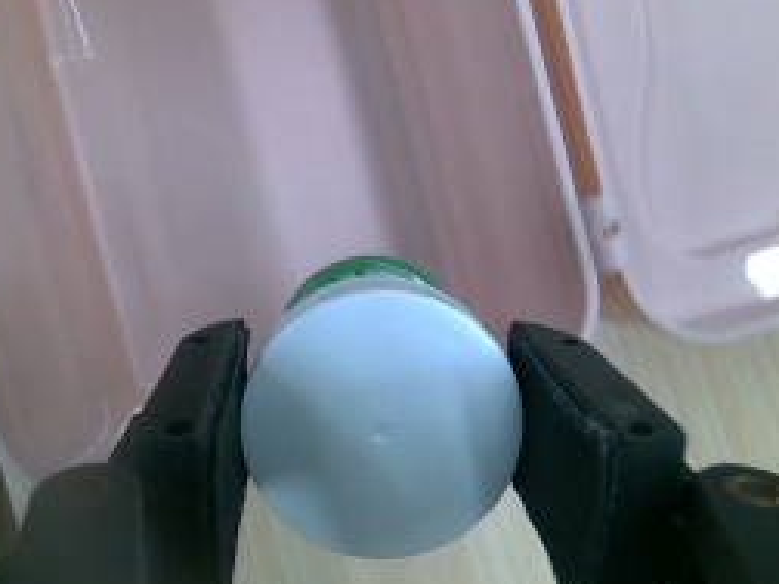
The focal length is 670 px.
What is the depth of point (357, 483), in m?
0.091
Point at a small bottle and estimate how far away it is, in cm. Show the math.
Pixel: (381, 418)
Opposite edges: (305, 535), (459, 303)
Size in pixels = sqrt((459 - 305)**2 + (535 - 303)**2) = 278 px
True size ~ 3.8 cm
Depth = focal length * true size / size in pixels = 670 * 3.8 / 278 = 9.2 cm
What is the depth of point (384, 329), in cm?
8.8
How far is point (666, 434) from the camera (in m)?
0.071
